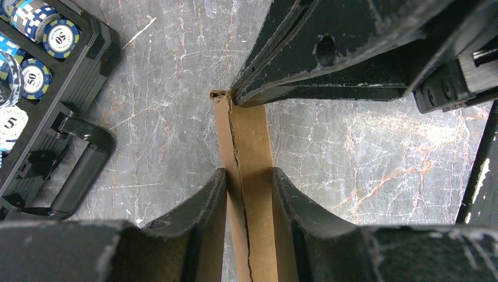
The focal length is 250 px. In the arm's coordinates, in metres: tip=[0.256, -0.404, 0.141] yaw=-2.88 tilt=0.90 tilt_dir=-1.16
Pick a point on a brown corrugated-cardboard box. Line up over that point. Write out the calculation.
Brown corrugated-cardboard box: pixel (241, 123)
Going straight down, the gripper lands at: (249, 173)
Error right in the image ≈ -0.005 m
Error up in the image ≈ 0.029 m
Image right, in the arm's axes = (cos(yaw), sin(yaw)) = (cos(-2.88), sin(-2.88)) = (-0.966, -0.259)
Image up, in the arm's axes = (-sin(yaw), cos(yaw)) = (0.259, -0.966)
Move = error right · image right + error up · image up = -0.005 · (-0.966, -0.259) + 0.029 · (0.259, -0.966) = (0.012, -0.027) m
Goal = tip + move = (0.256, -0.404) + (0.012, -0.027) = (0.268, -0.431) m
Length of the move = √(0.012² + (-0.027)²) = 0.030 m
Lined up already (within 0.02 m)? 0.030 ≥ 0.02, so no
